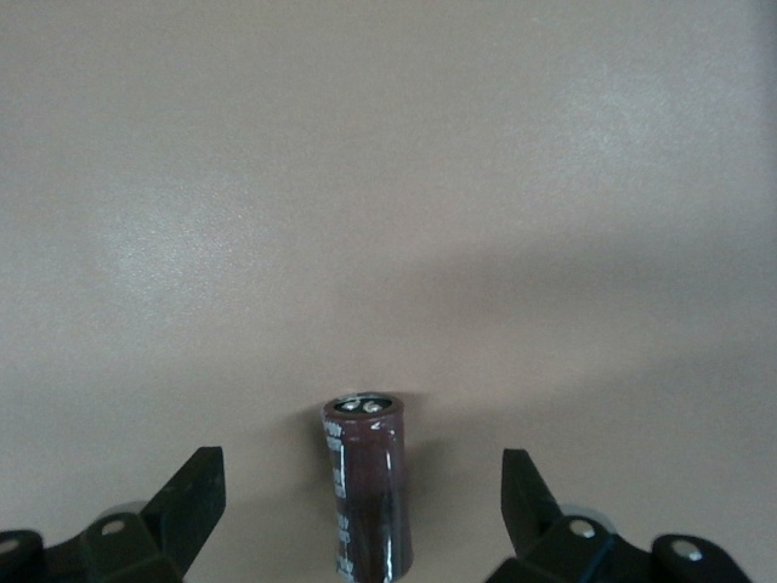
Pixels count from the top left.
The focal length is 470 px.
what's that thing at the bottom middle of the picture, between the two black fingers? a dark brown cylindrical capacitor
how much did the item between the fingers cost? can't tell its price from the photo
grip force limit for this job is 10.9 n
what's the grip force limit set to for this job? the grip force limit is set to 10.9 n.
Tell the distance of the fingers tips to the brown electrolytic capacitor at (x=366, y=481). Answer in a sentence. Distance from the claw tips to the brown electrolytic capacitor at (x=366, y=481) is estimated at 0.2 inches.
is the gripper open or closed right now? the gripper is open, with a wide gap between its two black fingers.
